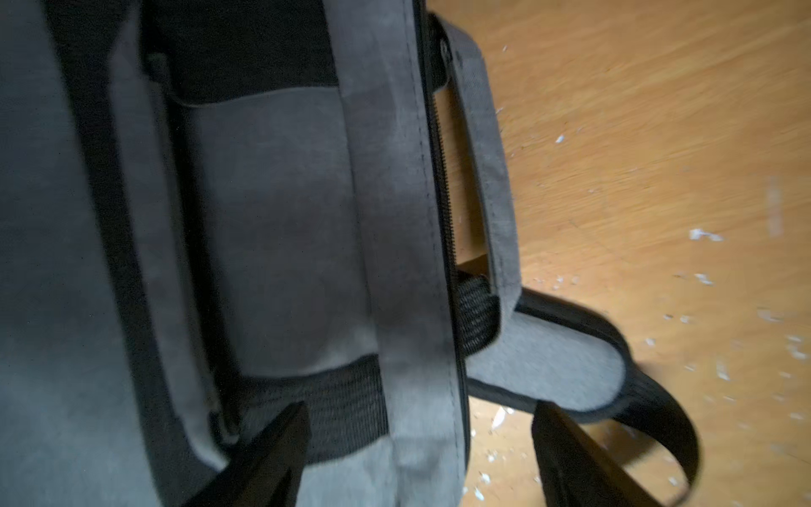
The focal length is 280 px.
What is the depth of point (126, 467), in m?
0.112
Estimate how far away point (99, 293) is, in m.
0.106
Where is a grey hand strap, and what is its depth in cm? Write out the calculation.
Position in the image: (463, 55)
Opposite edges: (474, 171), (506, 165)
Apparent span = sqrt((506 - 474)^2 + (171 - 165)^2) = 33 px
Real span: about 1.7 cm
Depth = focal length * real span / apparent span = 280 * 1.7 / 33 = 14.4 cm
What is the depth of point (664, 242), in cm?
15.4
